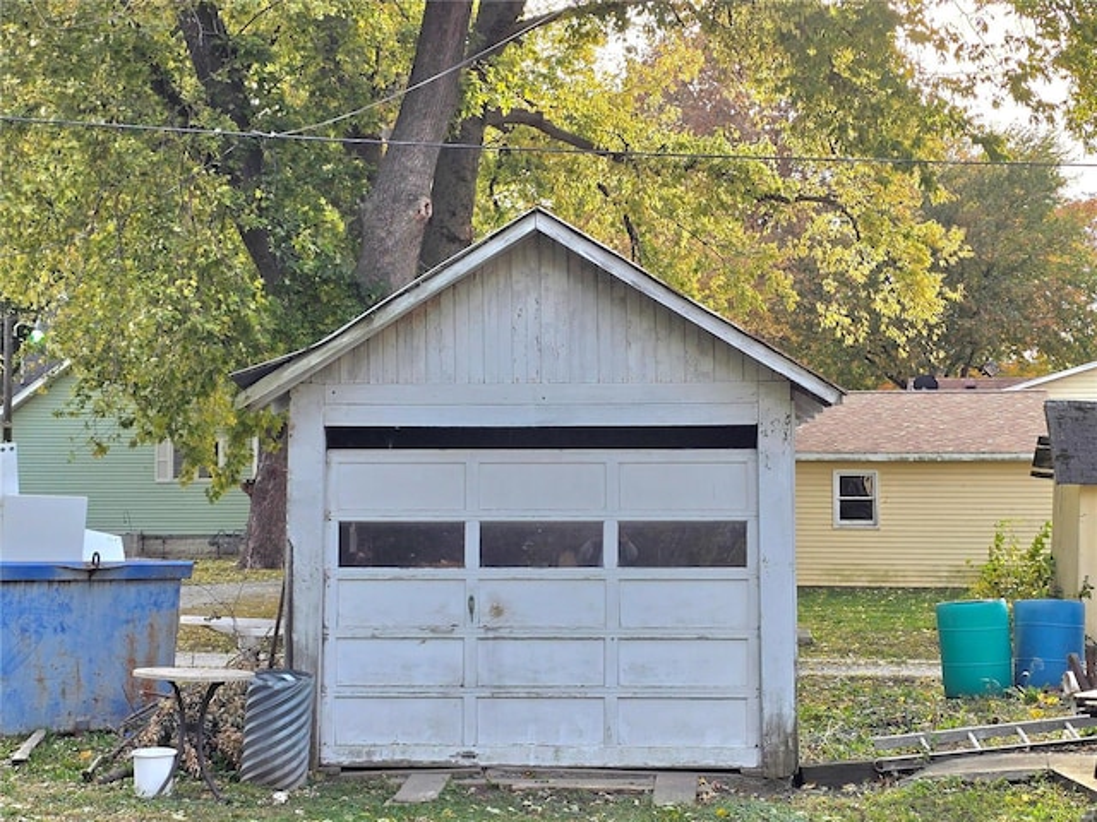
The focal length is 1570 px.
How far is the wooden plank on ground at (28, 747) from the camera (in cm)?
1174.2
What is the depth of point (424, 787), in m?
10.723
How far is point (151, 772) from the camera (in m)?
10.375
